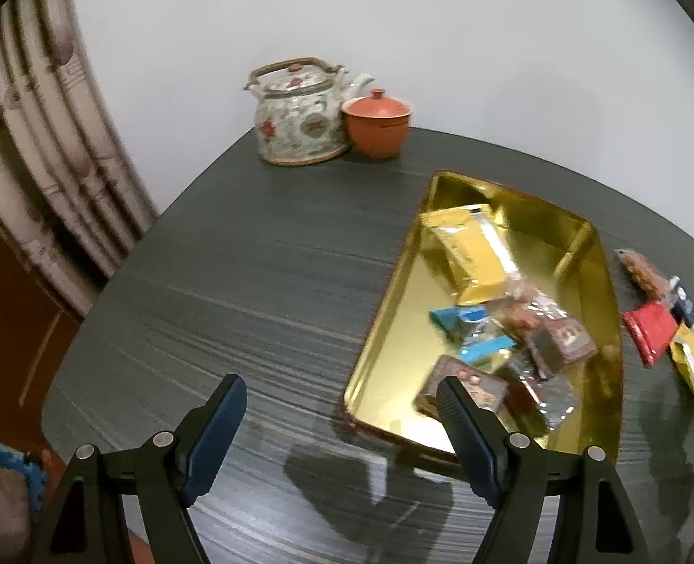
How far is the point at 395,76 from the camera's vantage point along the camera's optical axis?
36.7cm

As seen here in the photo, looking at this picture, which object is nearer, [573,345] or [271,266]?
[573,345]

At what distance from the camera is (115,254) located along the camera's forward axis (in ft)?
2.26

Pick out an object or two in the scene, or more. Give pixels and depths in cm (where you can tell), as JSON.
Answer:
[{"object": "box", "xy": [546, 222], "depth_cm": 23.9}, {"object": "dark grey table", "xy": [241, 285], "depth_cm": 24.1}, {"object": "orange clay pot", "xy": [377, 126], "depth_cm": 30.7}, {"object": "curtain", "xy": [23, 140]}, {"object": "gold packet", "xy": [470, 250], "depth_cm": 22.3}, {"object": "patterned teapot", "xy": [295, 116], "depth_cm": 30.6}]

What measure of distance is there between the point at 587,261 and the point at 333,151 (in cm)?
31.5

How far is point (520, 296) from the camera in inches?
7.61

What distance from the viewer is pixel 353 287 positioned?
235 millimetres

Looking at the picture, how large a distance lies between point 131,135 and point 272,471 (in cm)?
84.0

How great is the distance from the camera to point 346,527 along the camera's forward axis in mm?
129

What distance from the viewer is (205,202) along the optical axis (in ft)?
1.06

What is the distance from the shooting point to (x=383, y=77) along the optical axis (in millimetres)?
373

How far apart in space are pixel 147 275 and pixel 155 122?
52.2cm

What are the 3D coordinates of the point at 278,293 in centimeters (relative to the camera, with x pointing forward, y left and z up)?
(23.5, 5.5, -0.9)

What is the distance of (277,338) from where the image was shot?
0.688ft

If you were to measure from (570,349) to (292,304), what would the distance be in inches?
7.80

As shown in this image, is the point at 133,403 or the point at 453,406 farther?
the point at 133,403

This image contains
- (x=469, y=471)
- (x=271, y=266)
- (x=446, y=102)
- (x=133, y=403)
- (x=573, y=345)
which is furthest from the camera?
(x=446, y=102)

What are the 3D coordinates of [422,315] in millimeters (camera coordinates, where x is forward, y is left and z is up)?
(214, -56, -25)
